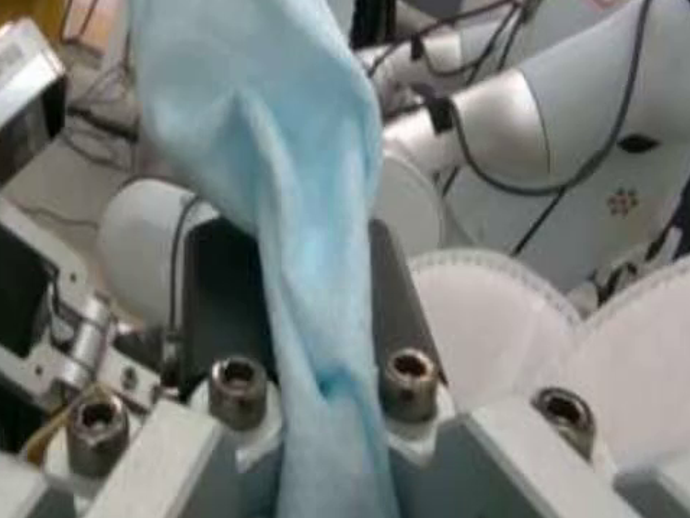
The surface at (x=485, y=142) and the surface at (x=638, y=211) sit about 9.0 in from each other.
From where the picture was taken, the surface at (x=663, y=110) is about 27.8 in away.
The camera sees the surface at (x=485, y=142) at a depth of 27.8 in.
